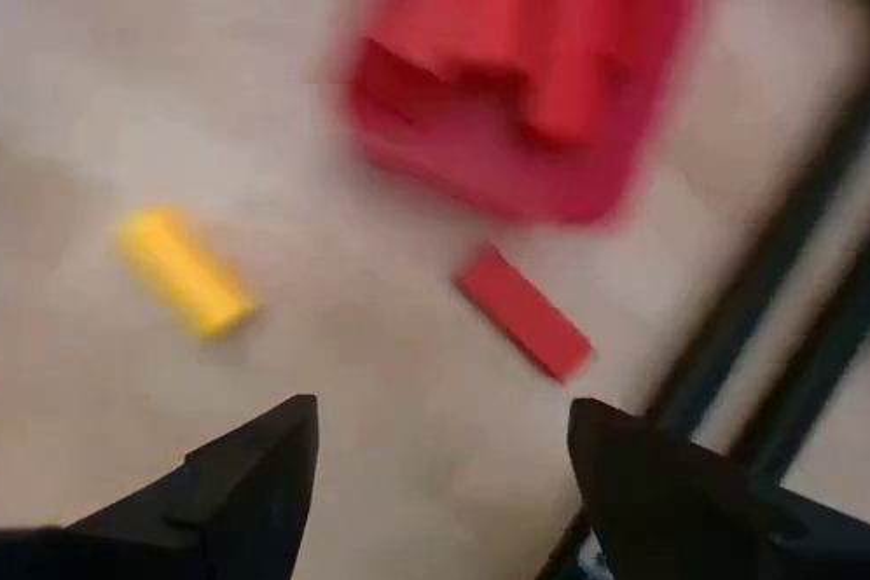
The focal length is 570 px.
(1) Suppose wrapping paper unrolled sideways across the frame reached the yellow block located at (198, 285) first and the red block located at (493, 285) second. Which edge, left or right, did it start at?
Solution: left
(2) Keeping the red block located at (493, 285) visible while masking the yellow block located at (198, 285), from which side of the image should a card slide in: right or left?
Solution: left
